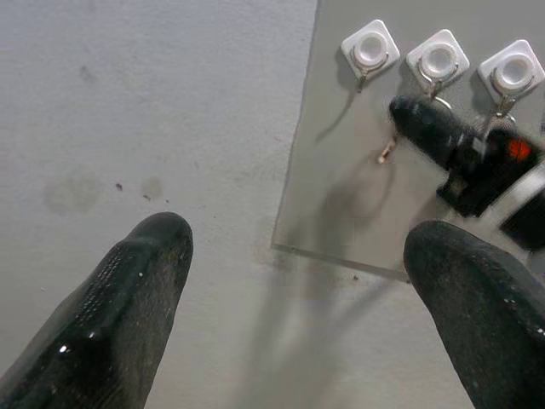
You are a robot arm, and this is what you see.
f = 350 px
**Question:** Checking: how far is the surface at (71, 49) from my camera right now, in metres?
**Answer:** 0.355 m

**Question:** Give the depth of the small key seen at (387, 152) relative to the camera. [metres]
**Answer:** 0.330 m

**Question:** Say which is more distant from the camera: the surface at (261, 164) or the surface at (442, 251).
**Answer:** The surface at (261, 164)

